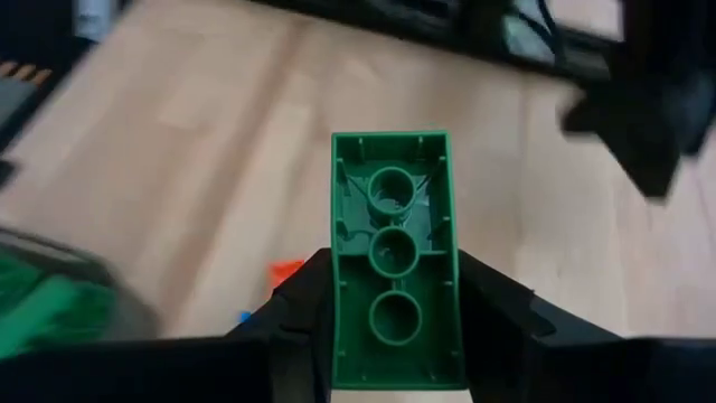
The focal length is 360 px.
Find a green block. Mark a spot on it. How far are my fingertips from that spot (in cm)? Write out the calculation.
Where the fingertips would meet: pixel (393, 264), depth: about 10.9 cm
Green block: pixel (394, 244), depth: about 9.5 cm
Ahead = object depth - fingertip depth = 9.5 - 10.9 = -1.4 cm
Right of the fingertips: about -0.1 cm
Down from the fingertips: about -0.8 cm
Straight-line distance = sqrt(ahead^2 + right^2 + down^2) = sqrt((-1.4)^2 + (-0.1)^2 + (-0.8)^2) = 1.6 cm
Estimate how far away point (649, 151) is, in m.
0.21
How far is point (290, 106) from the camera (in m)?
0.32
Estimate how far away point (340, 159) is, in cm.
10.4
